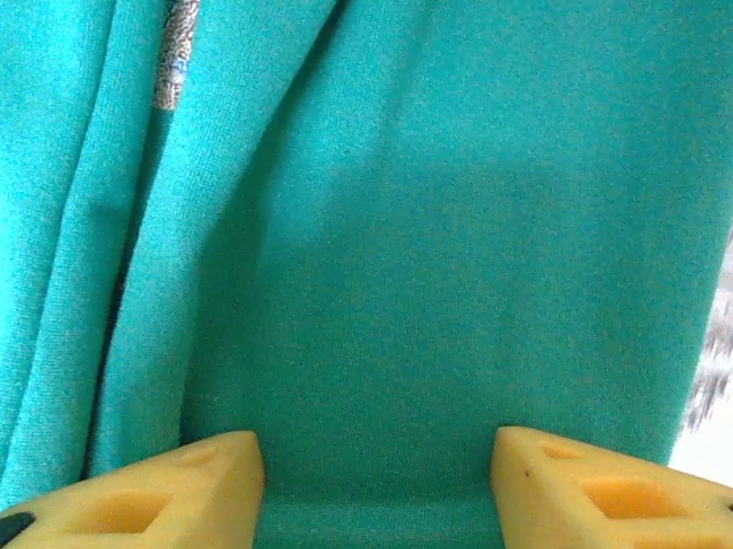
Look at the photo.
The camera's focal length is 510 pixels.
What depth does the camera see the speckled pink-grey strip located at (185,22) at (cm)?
It's roughly 8.8 centimeters from the lens.
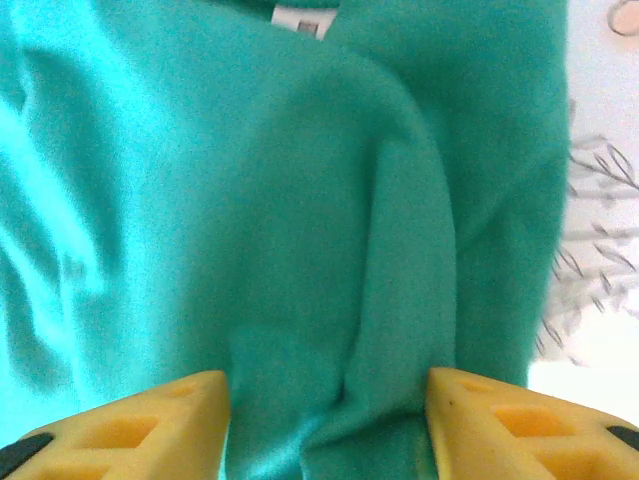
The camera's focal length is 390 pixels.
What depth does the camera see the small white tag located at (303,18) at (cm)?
It's roughly 10.3 centimeters from the lens.
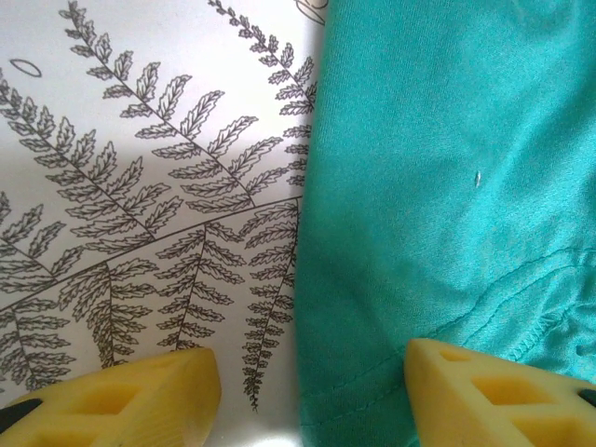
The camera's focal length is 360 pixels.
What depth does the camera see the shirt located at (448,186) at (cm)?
It's roughly 10.7 centimeters from the lens.
